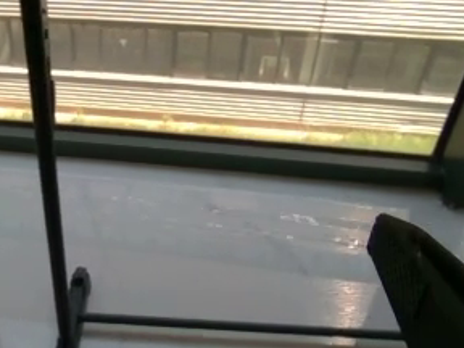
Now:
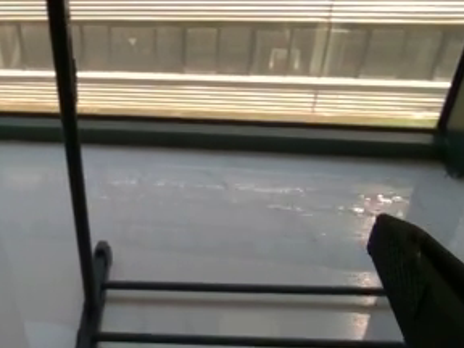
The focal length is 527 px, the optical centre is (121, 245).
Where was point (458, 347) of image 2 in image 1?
on the gripper
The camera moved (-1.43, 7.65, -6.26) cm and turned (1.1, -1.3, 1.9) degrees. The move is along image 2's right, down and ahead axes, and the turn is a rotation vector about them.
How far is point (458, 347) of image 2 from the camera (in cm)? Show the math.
Same point in image 1: it moves with the camera, so can't triangulate
Depth ≈ 16.4 cm
